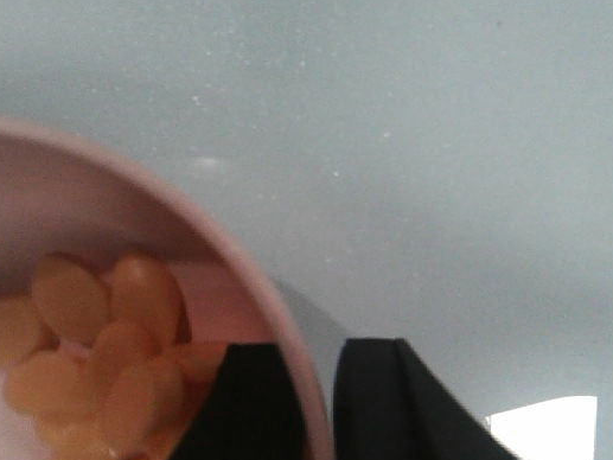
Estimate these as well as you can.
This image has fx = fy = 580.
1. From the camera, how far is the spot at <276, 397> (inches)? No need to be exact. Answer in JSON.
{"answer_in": 4}
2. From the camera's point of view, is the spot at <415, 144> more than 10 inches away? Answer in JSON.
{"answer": false}
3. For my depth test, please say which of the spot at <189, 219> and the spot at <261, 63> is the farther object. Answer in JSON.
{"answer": "spot at <261, 63>"}
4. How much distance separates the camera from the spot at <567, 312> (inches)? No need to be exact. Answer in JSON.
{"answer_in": 6}
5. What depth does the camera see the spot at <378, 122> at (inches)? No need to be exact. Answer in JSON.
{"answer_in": 6}
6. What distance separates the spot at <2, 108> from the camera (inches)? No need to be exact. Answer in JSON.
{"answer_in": 6}
